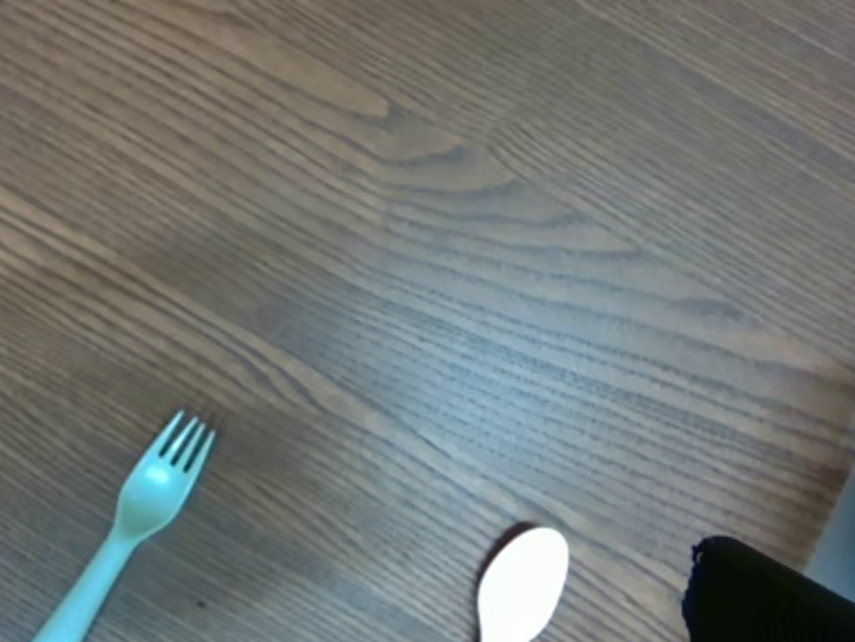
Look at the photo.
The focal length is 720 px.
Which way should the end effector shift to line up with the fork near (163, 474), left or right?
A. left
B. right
A. left
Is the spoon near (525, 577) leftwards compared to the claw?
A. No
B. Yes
A. No
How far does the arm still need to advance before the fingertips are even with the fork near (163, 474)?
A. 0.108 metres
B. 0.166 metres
B. 0.166 metres
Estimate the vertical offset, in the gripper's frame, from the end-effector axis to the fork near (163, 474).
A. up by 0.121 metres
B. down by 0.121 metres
B. down by 0.121 metres
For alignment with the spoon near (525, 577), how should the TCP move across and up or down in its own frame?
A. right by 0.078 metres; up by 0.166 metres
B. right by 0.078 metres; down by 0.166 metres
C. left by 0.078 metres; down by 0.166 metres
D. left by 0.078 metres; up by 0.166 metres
B. right by 0.078 metres; down by 0.166 metres
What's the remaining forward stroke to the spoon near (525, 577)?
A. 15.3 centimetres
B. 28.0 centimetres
A. 15.3 centimetres
